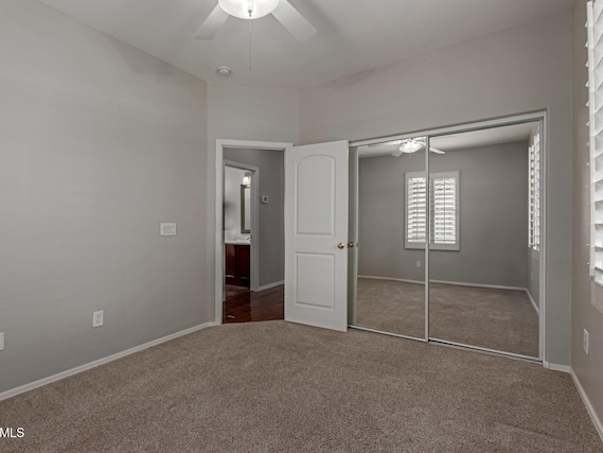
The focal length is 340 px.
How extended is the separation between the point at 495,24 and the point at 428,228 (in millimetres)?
1772

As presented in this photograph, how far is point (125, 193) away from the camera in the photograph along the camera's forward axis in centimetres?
296

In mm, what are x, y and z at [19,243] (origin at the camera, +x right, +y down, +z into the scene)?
(-1913, 115, 2249)

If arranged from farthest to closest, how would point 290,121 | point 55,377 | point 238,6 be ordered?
point 290,121, point 55,377, point 238,6

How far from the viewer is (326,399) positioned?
2190 mm

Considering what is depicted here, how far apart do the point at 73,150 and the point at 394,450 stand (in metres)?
2.92

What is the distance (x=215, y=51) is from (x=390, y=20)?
1.56 metres

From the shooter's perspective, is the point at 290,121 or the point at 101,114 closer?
the point at 101,114

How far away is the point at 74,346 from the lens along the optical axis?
101 inches

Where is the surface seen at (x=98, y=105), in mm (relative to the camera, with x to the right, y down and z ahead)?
(-1664, -986, 2734)

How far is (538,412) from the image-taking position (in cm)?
209

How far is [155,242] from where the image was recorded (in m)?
3.23

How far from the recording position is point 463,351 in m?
3.08

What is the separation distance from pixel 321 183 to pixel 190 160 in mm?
1431

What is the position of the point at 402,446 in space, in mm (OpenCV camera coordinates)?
(505, 1107, 1751)

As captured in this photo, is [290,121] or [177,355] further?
[290,121]

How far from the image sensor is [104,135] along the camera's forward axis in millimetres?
2786

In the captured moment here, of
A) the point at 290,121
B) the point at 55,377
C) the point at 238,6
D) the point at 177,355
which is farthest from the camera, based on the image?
the point at 290,121

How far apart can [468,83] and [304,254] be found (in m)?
2.28

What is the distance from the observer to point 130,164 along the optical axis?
3.00 meters

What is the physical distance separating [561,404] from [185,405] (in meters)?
2.32

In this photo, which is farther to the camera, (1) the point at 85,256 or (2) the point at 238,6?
(1) the point at 85,256

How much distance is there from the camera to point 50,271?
2.42 metres
